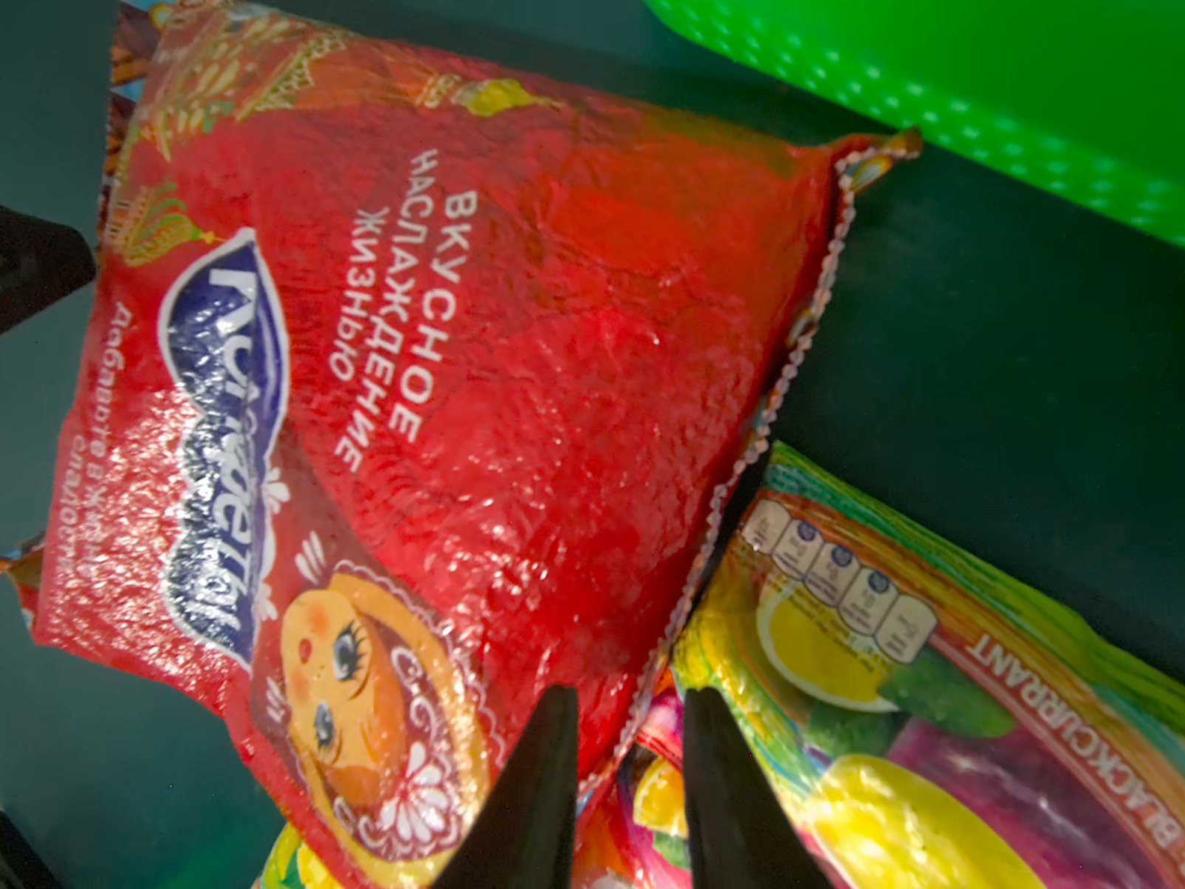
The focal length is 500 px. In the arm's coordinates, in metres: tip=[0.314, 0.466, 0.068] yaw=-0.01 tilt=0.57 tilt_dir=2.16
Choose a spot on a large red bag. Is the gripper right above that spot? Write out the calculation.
Large red bag: pixel (463, 291)
Spot straight below the gripper: (628, 695)
Gap right in the picture: about -0.033 m
Gap up in the picture: about 0.080 m
Picture right, in the arm's axes = (cos(yaw), sin(yaw)) = (cos(-0.01), sin(-0.01)) = (1.000, -0.010)
Picture up, in the arm's axes = (-sin(yaw), cos(yaw)) = (0.010, 1.000)
Move = gap right * picture right + gap up * picture up = -0.033 * (1.000, -0.010) + 0.080 * (0.010, 1.000) = (-0.032, 0.080) m
Goal = tip + move = (0.314, 0.466) + (-0.032, 0.080) = (0.282, 0.546) m
Length of the move = sqrt((-0.032)^2 + 0.080^2) = 0.086 m
Lined up (within 0.02 m)? 0.086 >= 0.02, so no
